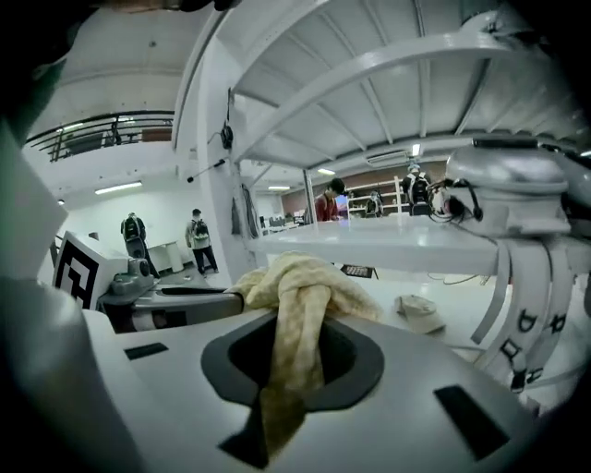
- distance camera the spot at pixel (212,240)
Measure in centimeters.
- Depth: 69.4 cm.
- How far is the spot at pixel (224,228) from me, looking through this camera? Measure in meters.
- The camera is 0.625 m from the spot at pixel (224,228).
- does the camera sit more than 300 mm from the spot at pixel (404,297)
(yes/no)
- yes
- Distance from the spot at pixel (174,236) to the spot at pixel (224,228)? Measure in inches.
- I'd say 144.3 in.
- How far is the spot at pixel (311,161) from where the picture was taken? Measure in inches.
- 33.7 in, roughly.
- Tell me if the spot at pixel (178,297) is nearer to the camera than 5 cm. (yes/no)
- no
